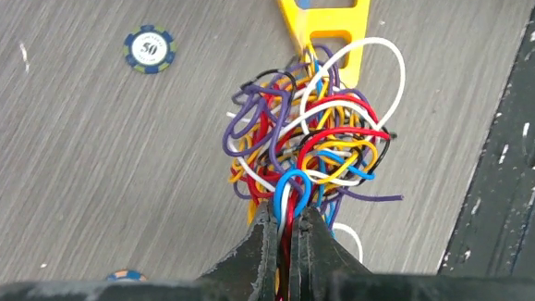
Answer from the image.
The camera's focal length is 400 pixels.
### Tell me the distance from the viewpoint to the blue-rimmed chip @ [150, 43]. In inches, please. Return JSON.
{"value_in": 12.6}

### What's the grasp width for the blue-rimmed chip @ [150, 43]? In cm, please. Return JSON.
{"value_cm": 4.0}

